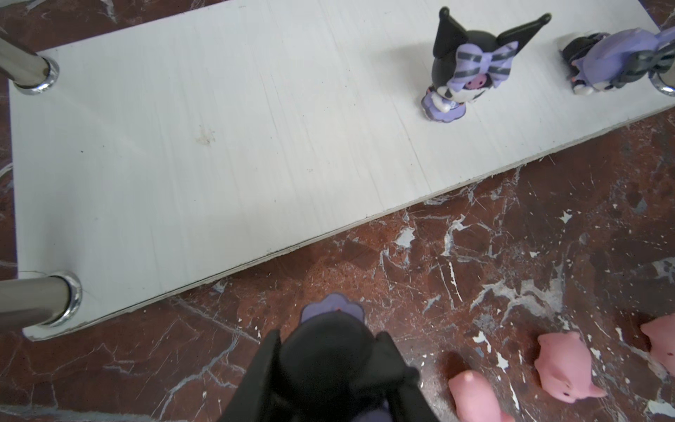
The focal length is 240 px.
(1) What distance separates the shelf seen at 219,146 from the camera? (Unit: centimeters) Reply in plain English.
Solution: About 16.8 cm.
(2) How far back from the lens is the dark figurines seen at 464,68? (Unit: centimeters) Reply in plain English.
Solution: It's roughly 12.6 cm from the lens.
(3) Work out how far point 159,78 is from the camera's viewpoint. (Unit: centimeters) Reply in plain English.
Solution: Somewhere near 17.9 cm.
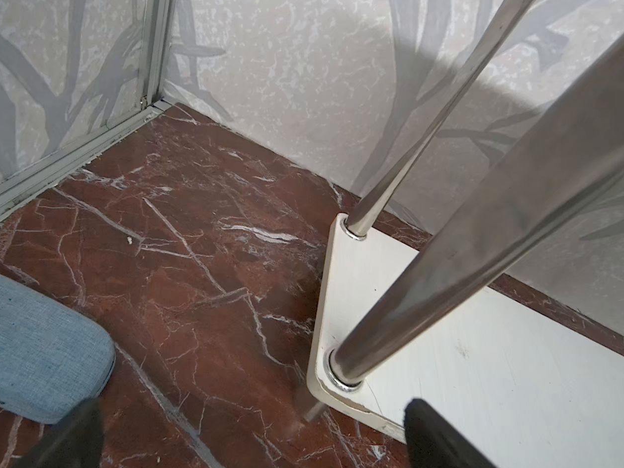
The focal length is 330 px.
(4) What distance separates point 252,148 from the camera? (Unit: centimeters) Reply in plain English.
Solution: About 52.8 cm.
(5) How far back from the lens is point 332,436? (Unit: centimeters) Reply in plain English.
Solution: It's roughly 28.0 cm from the lens.
(6) Work out how far point 505,367 is from the camera's viewpoint. (Unit: centimeters) Reply in plain English.
Solution: Somewhere near 33.4 cm.
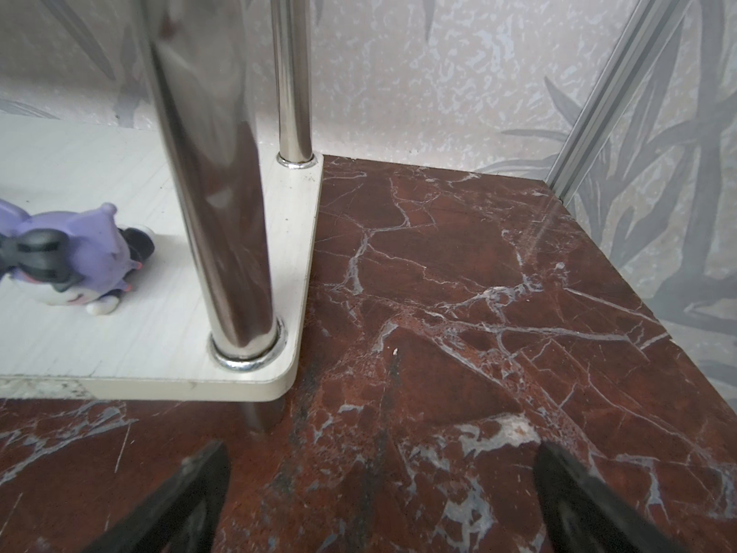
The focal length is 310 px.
(7) What distance separates point 97,230 from the camera? (Unit: centimeters) Reply in plain English.
Solution: About 11.1 cm.
(8) How far back from the lens is point 558,233? (Unit: centimeters) Reply in plain English.
Solution: It's roughly 35.0 cm from the lens.
(9) Work out how far the chrome post seen at 214,191 is from the camera's viewpoint. (Unit: centimeters) Reply in plain English.
Solution: Somewhere near 7.8 cm.
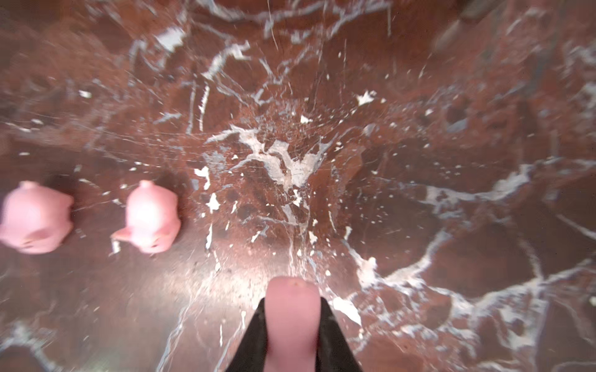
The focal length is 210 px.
(10) What distance separates the held pig seen at 292,332 from the camera? (Unit: centimeters) Reply in plain English.
Solution: About 7.2 cm.
(11) How far back from the lens is point 93,157? (Unit: centimeters) Reply in plain English.
Solution: It's roughly 16.5 cm from the lens.
(12) Work out how far point 477,13 is from the camera's viewpoint. (Unit: centimeters) Reply in plain English.
Solution: Somewhere near 16.5 cm.
